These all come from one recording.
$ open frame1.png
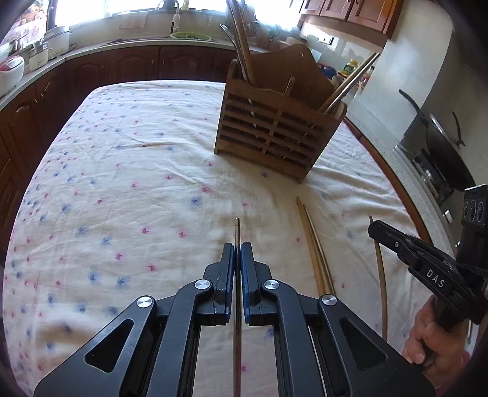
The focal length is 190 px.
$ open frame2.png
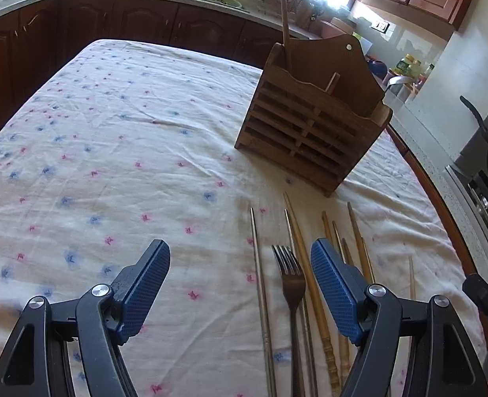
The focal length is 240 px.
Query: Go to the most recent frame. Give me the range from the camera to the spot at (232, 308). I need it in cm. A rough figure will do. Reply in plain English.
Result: Around 17 centimeters.
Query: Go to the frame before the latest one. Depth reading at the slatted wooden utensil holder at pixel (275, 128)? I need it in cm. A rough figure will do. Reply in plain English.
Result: Somewhere near 22 centimeters.
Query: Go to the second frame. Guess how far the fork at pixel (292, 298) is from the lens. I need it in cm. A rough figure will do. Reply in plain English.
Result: Maybe 19 centimeters.
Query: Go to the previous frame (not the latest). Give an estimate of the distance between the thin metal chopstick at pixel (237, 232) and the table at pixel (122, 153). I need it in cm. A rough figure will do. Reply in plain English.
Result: Around 19 centimeters, point to point.
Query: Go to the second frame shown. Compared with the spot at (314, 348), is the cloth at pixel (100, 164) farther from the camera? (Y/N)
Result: Y
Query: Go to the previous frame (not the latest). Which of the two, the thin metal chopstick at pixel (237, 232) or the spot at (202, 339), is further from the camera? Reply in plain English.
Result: the thin metal chopstick at pixel (237, 232)
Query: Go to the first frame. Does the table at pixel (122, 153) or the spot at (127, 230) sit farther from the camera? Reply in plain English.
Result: The table at pixel (122, 153) is deeper.
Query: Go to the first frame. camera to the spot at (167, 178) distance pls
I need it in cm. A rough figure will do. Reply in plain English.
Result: The spot at (167, 178) sits about 22 centimeters away.
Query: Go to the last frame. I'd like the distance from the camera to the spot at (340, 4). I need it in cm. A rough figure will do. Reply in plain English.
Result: 136 centimeters or so.
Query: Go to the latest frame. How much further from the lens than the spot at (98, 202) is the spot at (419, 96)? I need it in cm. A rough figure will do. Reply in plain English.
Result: by 59 centimeters
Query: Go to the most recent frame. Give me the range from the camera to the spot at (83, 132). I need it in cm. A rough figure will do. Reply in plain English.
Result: Its depth is about 22 centimeters.
